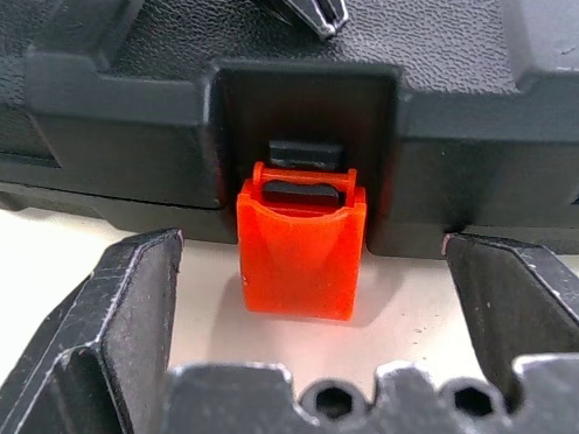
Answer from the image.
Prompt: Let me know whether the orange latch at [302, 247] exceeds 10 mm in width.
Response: Yes

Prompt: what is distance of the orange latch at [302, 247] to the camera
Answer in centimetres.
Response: Roughly 10.5 cm.

